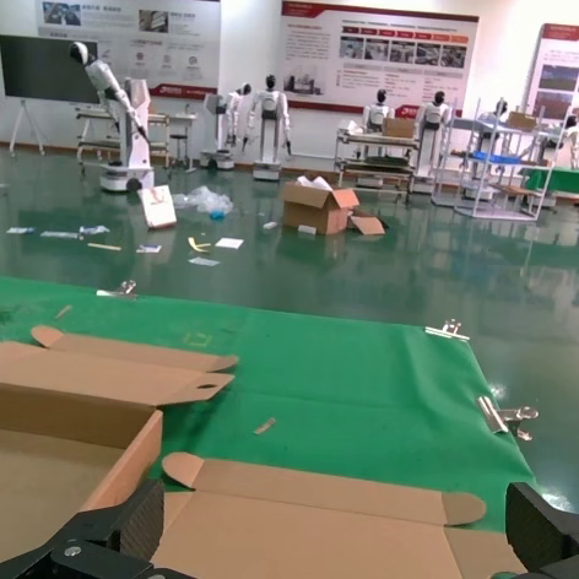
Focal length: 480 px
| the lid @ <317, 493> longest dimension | 11.9 inches. |
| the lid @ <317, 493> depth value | 17.9 inches. |
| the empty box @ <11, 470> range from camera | 17.6 inches. |
